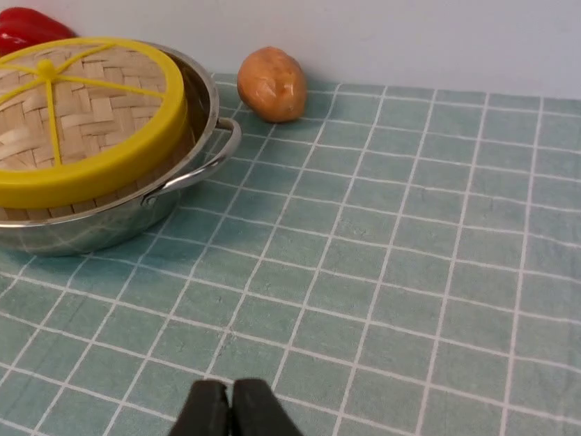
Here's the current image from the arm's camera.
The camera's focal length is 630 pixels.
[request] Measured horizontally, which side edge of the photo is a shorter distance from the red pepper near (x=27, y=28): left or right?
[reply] left
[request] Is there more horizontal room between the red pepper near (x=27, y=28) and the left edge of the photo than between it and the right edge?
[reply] no
